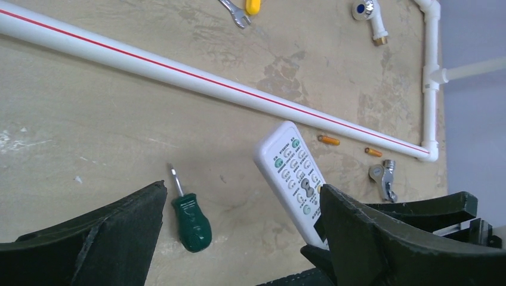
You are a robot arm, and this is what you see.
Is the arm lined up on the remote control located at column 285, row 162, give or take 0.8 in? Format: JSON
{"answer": false}
